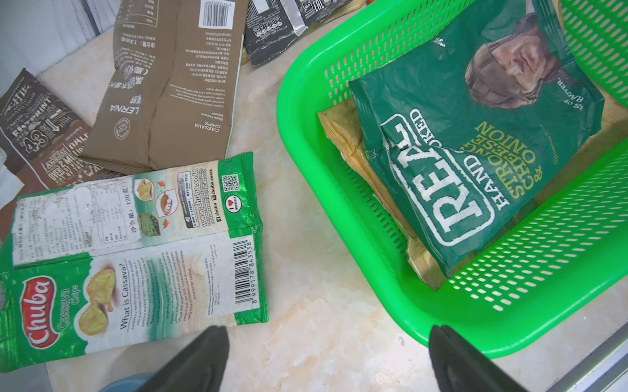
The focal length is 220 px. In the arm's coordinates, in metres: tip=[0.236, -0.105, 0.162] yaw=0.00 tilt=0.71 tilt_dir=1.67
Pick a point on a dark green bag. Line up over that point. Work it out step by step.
Dark green bag: pixel (480, 110)
Where the gripper would land: (331, 288)
Offset right in the image: about 0.151 m
Offset up in the image: about 0.164 m
Image right, in the arm's axes = (cos(yaw), sin(yaw)) = (cos(0.00), sin(0.00)) = (1.000, 0.000)
Image up, in the arm's axes = (-sin(yaw), cos(yaw)) = (0.000, 1.000)
Move = offset right * image right + offset up * image up = 0.151 * (1.000, 0.000) + 0.164 * (0.000, 1.000) = (0.151, 0.164) m
Target = tip + move = (0.236, -0.105) + (0.151, 0.164) = (0.387, 0.059) m
Distance to move = sqrt(0.151^2 + 0.164^2) = 0.223 m
Lined up already (within 0.02 m)? 0.223 >= 0.02, so no
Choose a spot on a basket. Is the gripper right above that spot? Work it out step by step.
Basket: pixel (557, 260)
Where the gripper would land: (331, 288)
Offset right in the image: about 0.175 m
Offset up in the image: about 0.029 m
Image right, in the arm's axes = (cos(yaw), sin(yaw)) = (cos(0.00), sin(0.00)) = (1.000, 0.000)
Image up, in the arm's axes = (-sin(yaw), cos(yaw)) = (0.000, 1.000)
Move = offset right * image right + offset up * image up = 0.175 * (1.000, 0.000) + 0.029 * (0.000, 1.000) = (0.175, 0.029) m
Target = tip + move = (0.236, -0.105) + (0.175, 0.029) = (0.411, -0.076) m
Distance to move = sqrt(0.175^2 + 0.029^2) = 0.177 m
Lined up (within 0.02 m)? 0.177 >= 0.02, so no
